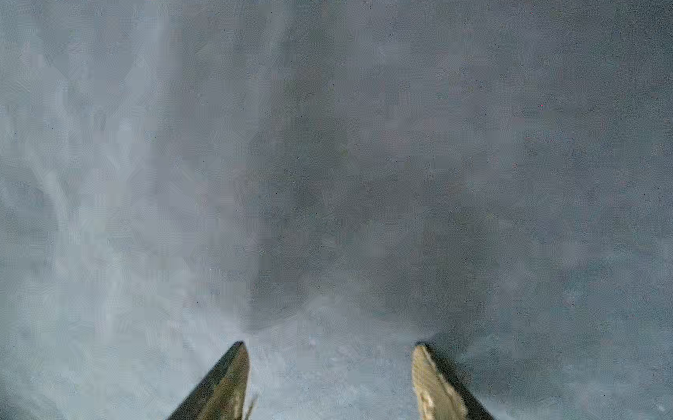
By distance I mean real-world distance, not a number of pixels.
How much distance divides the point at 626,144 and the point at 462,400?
0.07 m

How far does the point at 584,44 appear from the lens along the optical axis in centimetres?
5.6

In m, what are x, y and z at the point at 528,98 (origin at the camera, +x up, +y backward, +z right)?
(0.024, -0.061, 0.045)

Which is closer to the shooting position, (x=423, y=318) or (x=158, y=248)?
(x=423, y=318)

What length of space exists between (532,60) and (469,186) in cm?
2.9

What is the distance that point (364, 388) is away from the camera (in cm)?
10.4

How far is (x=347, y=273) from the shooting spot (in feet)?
0.29

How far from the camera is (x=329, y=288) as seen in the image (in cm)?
9.3

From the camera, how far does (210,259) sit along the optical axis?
0.10 metres

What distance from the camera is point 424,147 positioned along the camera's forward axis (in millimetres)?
70

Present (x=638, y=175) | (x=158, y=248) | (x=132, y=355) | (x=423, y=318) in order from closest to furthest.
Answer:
(x=638, y=175)
(x=423, y=318)
(x=158, y=248)
(x=132, y=355)

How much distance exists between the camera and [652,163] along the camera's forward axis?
60 mm

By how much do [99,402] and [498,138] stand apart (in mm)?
245

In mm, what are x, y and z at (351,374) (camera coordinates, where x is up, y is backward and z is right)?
(-59, -104, 6)

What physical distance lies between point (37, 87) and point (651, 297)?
20.3 cm

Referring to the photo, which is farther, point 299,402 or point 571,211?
point 299,402

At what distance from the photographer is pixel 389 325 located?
9.1cm

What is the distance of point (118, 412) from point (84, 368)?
3.2cm

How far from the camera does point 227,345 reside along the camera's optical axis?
0.381ft

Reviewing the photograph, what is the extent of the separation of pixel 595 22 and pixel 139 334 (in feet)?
0.63

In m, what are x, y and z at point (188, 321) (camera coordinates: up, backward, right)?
(-0.045, -0.118, -0.065)

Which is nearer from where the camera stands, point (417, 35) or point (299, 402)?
point (417, 35)

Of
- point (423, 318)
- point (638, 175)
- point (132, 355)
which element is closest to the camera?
point (638, 175)
